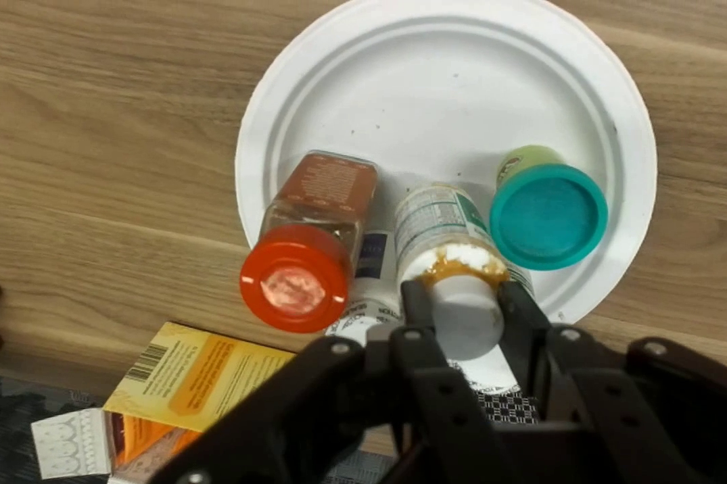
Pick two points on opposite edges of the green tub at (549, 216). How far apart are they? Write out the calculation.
True size ≈ 5.1 cm
Edges: (493, 199), (607, 222)
Size in the image = √((607 - 493)² + (222 - 199)²) = 116 px
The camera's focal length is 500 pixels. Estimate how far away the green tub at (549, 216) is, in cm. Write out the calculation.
Depth = focal length · true size / size in the image = 500 · 5.1 / 116 = 22.0 cm
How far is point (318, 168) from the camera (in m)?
0.25
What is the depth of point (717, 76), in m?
0.24
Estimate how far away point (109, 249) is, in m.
0.33
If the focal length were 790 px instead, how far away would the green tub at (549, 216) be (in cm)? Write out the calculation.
Depth = focal length · true size / size in the image = 790 · 5.1 / 116 = 34.7 cm
